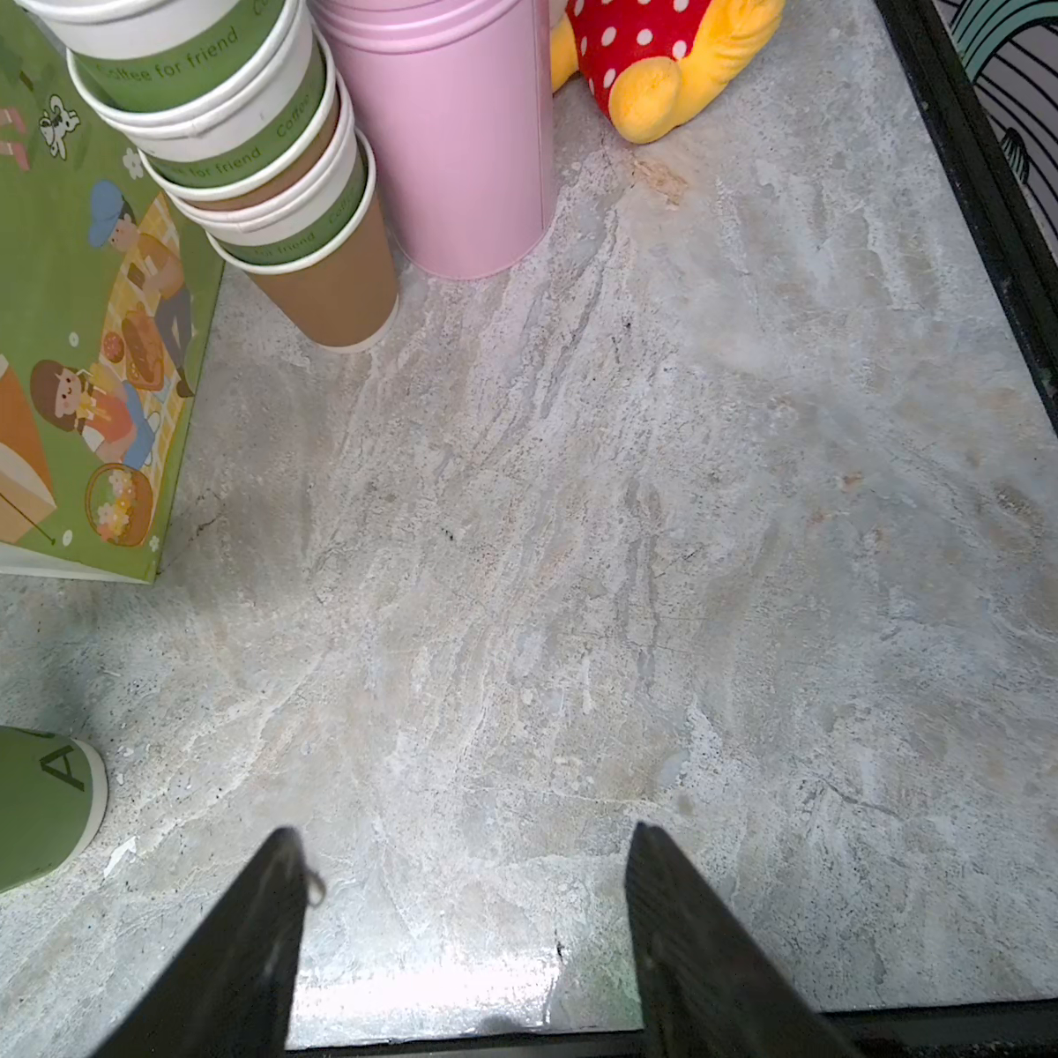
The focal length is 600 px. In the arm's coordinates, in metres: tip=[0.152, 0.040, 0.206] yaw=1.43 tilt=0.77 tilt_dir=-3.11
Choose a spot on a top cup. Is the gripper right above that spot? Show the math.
Top cup: at (153, 49)
Where the gripper would land: (527, 759)
Offset right in the picture ≈ -0.095 m
Offset up in the picture ≈ 0.203 m
Picture right, in the arm's axes = (cos(yaw), sin(yaw)) = (cos(1.43), sin(1.43)) = (0.140, 0.990)
Picture up, in the arm's axes = (-sin(yaw), cos(yaw)) = (-0.990, 0.140)
Move = offset right × picture right + offset up × picture up = -0.095 × (0.140, 0.990) + 0.203 × (-0.990, 0.140) = (-0.214, -0.066) m
New position = tip + move = (0.152, 0.040) + (-0.214, -0.066) = (-0.062, -0.026) m
Distance to move = √((-0.214)² + (-0.066)²) = 0.224 m
Lined up (within 0.02 m)? 0.224 ≥ 0.02, so no
